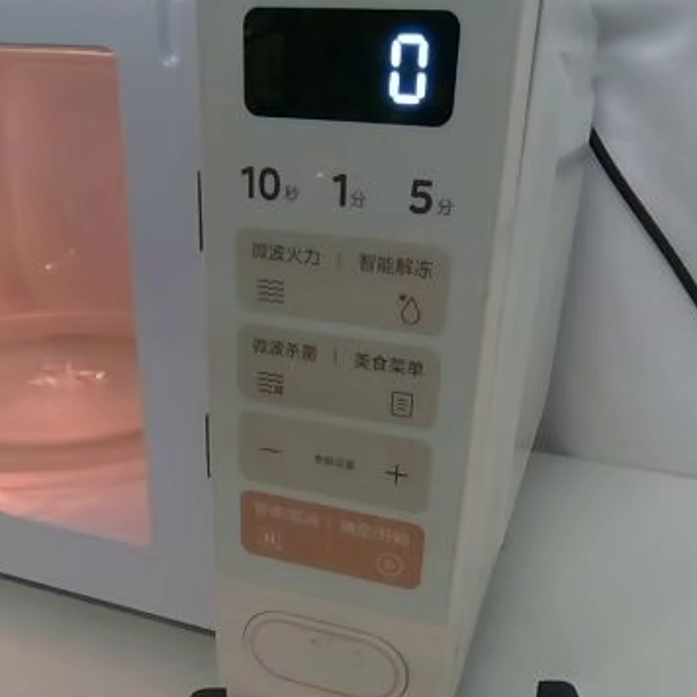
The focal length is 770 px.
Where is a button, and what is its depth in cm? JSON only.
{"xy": [329, 660], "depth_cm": 25.8}
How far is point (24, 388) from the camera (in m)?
0.43
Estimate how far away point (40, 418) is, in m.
0.40
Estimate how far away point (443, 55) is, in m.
0.17
